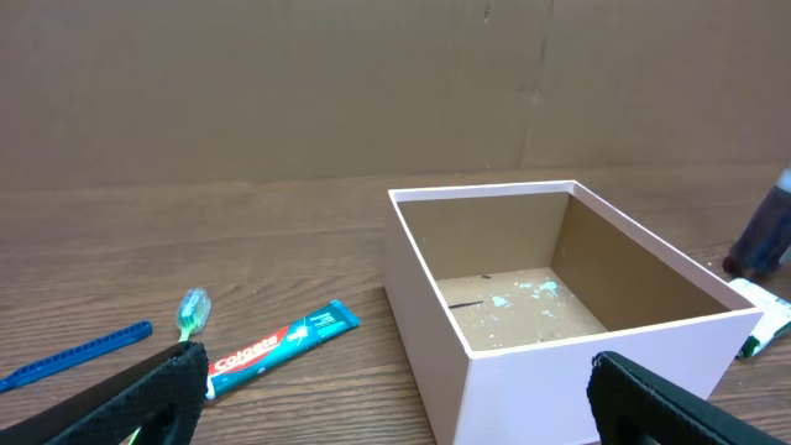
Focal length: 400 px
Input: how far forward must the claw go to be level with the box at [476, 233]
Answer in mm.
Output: About 274 mm.
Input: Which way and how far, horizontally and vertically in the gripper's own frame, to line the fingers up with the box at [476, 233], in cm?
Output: 7.7 cm right; 10.6 cm down.
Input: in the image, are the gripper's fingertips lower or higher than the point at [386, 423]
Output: Higher.
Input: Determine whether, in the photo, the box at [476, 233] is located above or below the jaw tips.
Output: Above.
